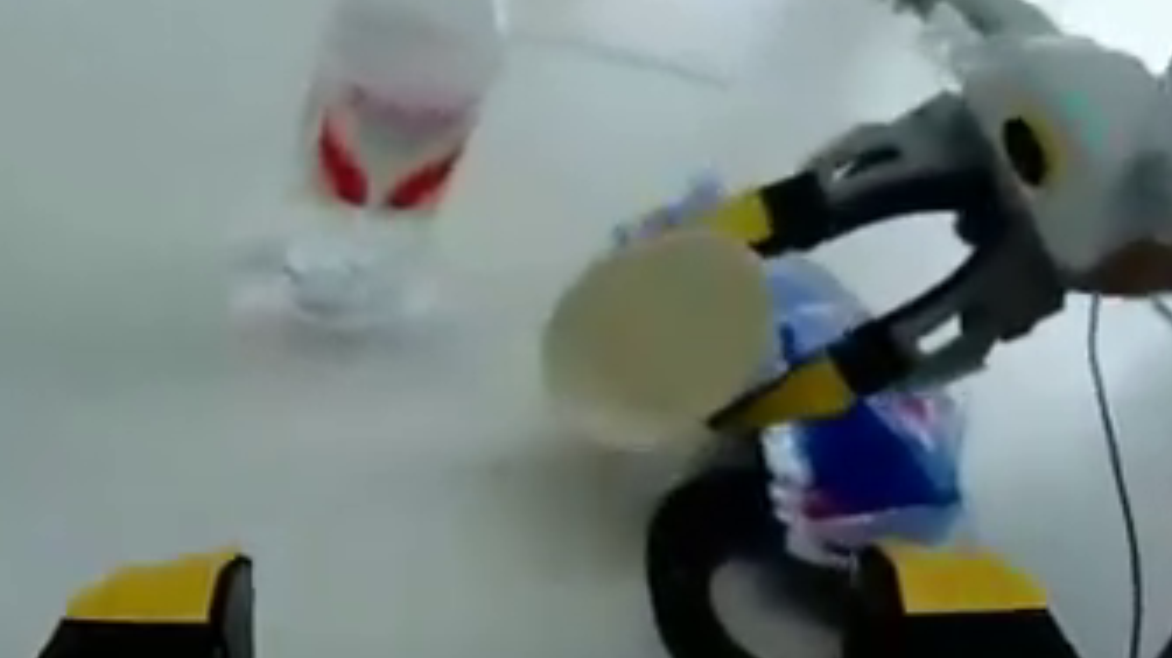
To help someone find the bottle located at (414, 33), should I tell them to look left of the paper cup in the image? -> yes
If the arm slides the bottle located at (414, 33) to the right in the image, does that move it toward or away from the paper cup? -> toward
